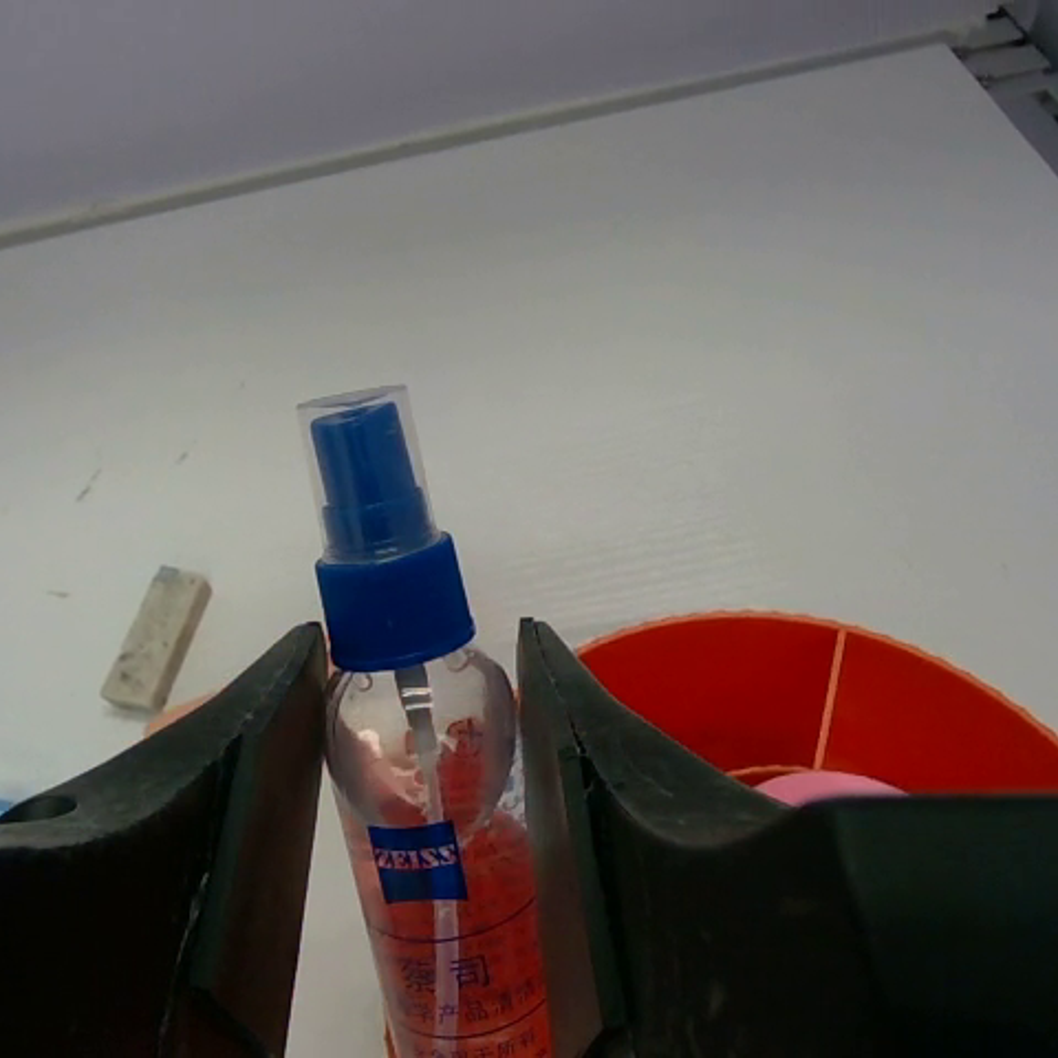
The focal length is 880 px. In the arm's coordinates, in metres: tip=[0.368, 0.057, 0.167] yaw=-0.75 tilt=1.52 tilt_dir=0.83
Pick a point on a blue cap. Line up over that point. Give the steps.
Blue cap: pixel (389, 571)
Going straight down, the gripper lands at: (423, 647)
Offset right in the image ≈ 0.001 m
Offset up in the image ≈ -0.003 m
Image right, in the arm's axes = (cos(yaw), sin(yaw)) = (cos(-0.75), sin(-0.75)) = (0.732, -0.682)
Image up, in the arm's axes = (-sin(yaw), cos(yaw)) = (0.682, 0.732)
Move = offset right × image right + offset up × image up = 0.001 × (0.732, -0.682) + (-0.003) × (0.682, 0.732) = (-0.001, -0.003) m
Goal = tip + move = (0.368, 0.057) + (-0.001, -0.003) = (0.367, 0.054) m
Length of the move = √((-0.001)² + (-0.003)²) = 0.003 m
Already lined up (within 0.02 m)? 0.003 < 0.02, so yes
